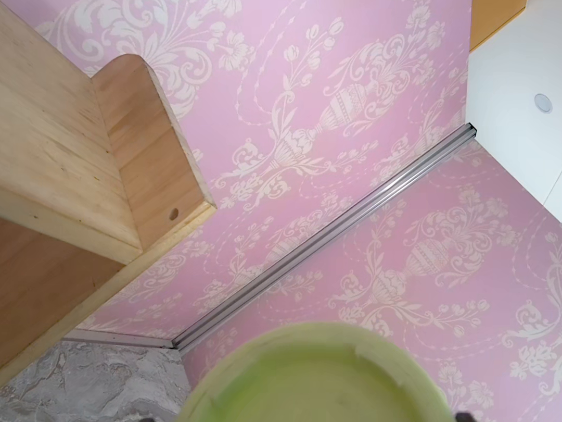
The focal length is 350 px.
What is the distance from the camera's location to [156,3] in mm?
406

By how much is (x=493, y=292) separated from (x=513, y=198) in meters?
0.216

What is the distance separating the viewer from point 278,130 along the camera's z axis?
613 mm

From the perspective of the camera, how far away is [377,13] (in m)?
0.540

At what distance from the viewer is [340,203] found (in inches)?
34.54

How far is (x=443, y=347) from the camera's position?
0.737 meters

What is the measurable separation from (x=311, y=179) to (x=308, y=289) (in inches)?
12.00

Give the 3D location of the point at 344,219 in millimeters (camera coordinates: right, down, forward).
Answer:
(172, 23, 920)

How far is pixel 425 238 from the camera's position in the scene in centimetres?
84.0

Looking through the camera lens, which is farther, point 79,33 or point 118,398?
point 118,398

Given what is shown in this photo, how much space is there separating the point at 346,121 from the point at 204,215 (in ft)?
1.661

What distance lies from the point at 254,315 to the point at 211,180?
0.461 metres

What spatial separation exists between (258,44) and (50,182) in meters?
0.368

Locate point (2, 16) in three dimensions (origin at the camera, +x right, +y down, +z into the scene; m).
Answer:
(-0.194, -0.127, 0.268)

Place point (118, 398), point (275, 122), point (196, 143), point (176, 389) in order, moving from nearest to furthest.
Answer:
1. point (196, 143)
2. point (275, 122)
3. point (118, 398)
4. point (176, 389)

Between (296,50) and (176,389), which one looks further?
(176,389)

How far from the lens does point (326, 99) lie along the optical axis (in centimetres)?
61.1

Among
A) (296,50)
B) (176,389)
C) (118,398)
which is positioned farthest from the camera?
(176,389)

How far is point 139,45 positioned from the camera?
0.427m

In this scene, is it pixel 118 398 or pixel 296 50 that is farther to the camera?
pixel 118 398

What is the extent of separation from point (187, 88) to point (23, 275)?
30.1 cm

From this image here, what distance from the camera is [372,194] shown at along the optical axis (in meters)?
0.909

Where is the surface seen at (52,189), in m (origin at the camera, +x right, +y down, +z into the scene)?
(-0.116, -0.010, 0.190)
